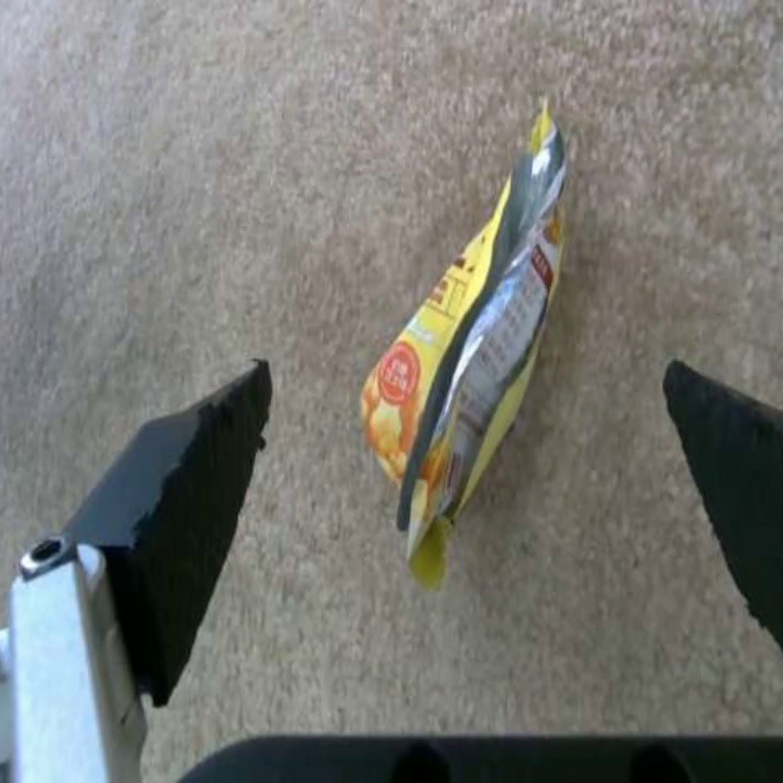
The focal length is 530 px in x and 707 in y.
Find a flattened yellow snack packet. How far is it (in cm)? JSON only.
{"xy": [464, 402], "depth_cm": 14.9}
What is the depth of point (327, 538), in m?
0.21
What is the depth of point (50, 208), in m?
0.33
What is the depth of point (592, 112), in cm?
19.3
